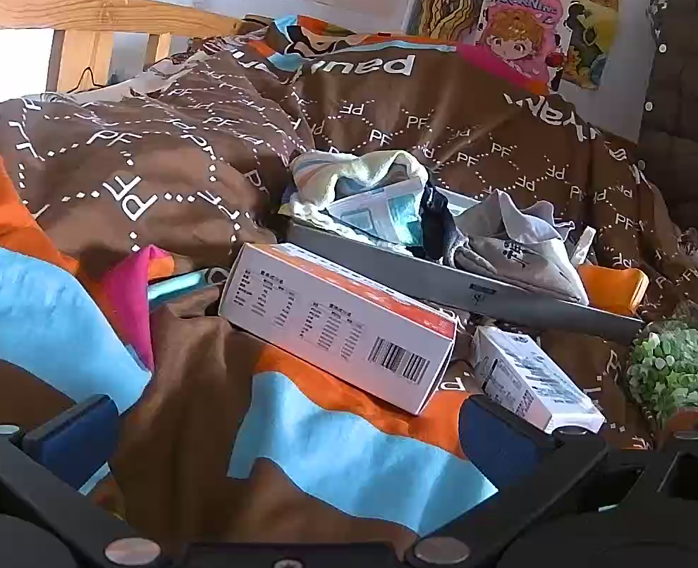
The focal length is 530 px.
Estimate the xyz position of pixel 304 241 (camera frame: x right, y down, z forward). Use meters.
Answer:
(-0.035, -0.033, 0.416)

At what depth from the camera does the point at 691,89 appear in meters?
0.872

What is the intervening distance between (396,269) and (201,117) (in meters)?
0.292

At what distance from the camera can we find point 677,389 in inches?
14.52

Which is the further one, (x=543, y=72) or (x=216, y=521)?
(x=543, y=72)

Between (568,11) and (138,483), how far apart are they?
1.418 m

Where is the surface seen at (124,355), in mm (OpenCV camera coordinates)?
(-93, 31, 205)

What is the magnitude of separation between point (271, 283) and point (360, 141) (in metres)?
0.495

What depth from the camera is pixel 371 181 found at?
0.399 m

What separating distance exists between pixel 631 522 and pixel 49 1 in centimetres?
65.0

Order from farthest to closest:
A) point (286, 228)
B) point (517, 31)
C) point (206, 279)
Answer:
1. point (517, 31)
2. point (286, 228)
3. point (206, 279)

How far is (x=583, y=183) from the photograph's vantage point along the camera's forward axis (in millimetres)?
781

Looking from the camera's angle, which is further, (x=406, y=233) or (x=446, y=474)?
(x=406, y=233)

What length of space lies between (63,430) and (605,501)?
0.112m

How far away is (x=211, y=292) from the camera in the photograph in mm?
293

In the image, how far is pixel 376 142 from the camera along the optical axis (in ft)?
2.422

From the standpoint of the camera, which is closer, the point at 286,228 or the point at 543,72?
the point at 286,228

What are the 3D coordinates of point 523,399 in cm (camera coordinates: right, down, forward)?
(11.4, 7.4, 32.5)

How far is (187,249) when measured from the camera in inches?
12.91

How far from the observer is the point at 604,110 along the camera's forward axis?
4.087 ft

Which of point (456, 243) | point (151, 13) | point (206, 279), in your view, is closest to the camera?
point (206, 279)

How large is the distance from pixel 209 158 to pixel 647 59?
1.318 metres

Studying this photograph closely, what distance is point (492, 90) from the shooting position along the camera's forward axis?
87.1cm
